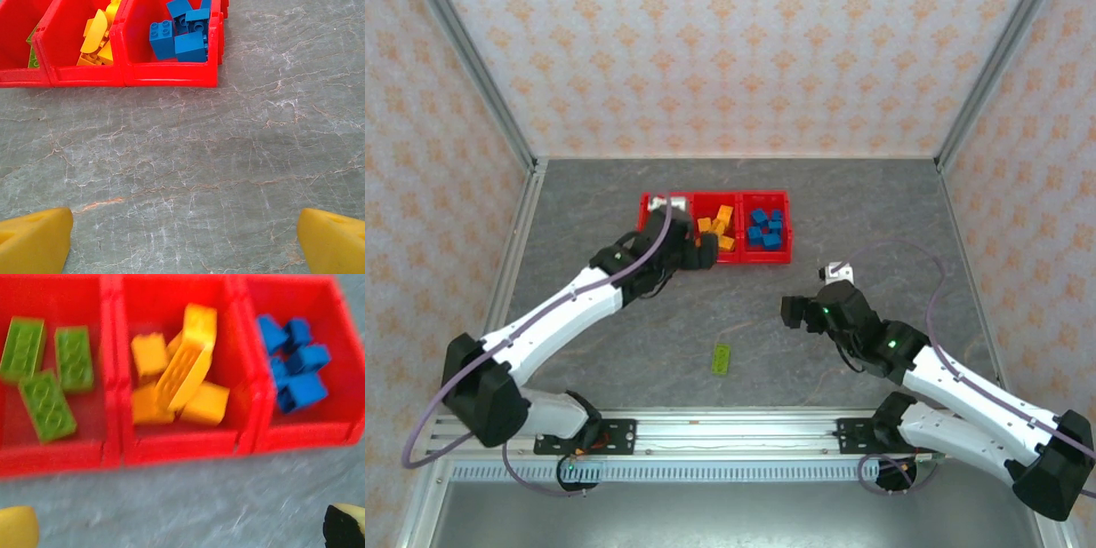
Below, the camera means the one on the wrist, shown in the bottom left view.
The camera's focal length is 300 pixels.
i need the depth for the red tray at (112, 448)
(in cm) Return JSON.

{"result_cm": 24.5}

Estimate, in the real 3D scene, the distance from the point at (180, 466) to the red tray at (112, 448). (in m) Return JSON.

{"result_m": 0.081}

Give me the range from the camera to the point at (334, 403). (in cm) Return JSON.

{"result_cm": 32.6}

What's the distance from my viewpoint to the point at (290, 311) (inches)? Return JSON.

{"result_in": 14.1}

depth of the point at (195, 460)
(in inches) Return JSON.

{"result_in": 12.0}

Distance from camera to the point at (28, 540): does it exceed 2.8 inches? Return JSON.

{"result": true}

